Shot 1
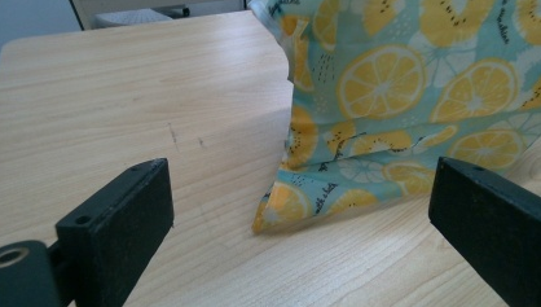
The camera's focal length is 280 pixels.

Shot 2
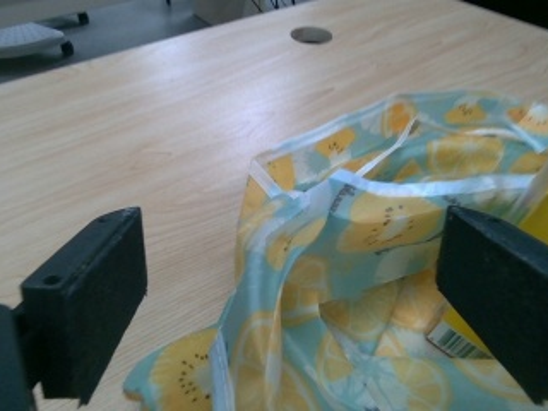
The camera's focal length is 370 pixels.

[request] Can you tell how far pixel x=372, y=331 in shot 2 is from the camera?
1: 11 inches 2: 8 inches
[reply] 2
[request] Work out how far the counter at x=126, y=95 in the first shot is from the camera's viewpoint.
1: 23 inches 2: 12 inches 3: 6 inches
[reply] 2
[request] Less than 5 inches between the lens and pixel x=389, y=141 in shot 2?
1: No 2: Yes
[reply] 1
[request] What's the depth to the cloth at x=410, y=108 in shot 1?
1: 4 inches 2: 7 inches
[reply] 2
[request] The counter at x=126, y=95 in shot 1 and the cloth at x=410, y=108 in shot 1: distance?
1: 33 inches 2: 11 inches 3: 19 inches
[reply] 2
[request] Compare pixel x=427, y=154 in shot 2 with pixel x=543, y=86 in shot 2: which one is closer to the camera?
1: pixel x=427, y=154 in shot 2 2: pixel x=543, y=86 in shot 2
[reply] 1
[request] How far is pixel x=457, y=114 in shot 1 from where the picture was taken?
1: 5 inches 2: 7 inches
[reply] 2
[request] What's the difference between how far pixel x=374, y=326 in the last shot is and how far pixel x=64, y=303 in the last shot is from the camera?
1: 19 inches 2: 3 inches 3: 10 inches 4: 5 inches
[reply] 4
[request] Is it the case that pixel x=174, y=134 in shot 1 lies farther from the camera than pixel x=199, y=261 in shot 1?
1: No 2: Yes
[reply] 2
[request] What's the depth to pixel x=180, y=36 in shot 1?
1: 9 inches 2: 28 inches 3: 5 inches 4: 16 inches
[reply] 4
